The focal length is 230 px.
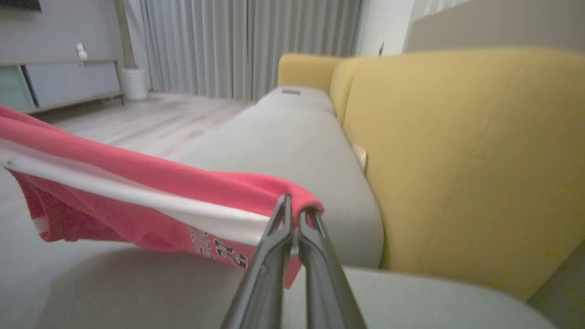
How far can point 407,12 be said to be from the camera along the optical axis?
1.35 metres

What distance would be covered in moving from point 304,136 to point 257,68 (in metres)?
2.98

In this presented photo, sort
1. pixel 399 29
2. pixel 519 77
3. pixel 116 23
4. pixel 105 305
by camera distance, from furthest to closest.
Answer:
pixel 116 23
pixel 399 29
pixel 519 77
pixel 105 305

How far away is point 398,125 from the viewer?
0.56 metres

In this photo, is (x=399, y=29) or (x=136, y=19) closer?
(x=399, y=29)

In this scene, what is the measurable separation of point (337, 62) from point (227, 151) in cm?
223.4

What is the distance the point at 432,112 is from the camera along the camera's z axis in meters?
0.42

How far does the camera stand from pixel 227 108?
9.503 ft

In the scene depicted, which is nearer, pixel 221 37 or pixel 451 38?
pixel 451 38

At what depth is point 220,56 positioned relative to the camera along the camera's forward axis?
10.743 ft

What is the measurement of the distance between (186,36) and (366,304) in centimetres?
401.7

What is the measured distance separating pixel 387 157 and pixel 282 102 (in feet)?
3.32

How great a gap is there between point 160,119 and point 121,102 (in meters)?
0.88

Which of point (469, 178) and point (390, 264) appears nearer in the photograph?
point (469, 178)

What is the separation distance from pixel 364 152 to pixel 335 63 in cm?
201.6

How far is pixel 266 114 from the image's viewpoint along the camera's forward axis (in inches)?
42.77

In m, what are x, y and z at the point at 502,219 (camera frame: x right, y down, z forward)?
(0.347, 0.060, 0.362)

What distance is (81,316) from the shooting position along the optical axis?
213 millimetres

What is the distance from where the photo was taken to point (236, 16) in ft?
9.92

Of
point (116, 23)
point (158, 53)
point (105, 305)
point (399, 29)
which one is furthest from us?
point (158, 53)

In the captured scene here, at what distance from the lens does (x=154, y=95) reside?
128.04 inches

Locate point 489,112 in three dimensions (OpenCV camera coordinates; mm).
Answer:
(284, -102, 316)

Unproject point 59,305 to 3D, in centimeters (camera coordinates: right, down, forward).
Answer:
(-24.3, 12.8, 21.9)
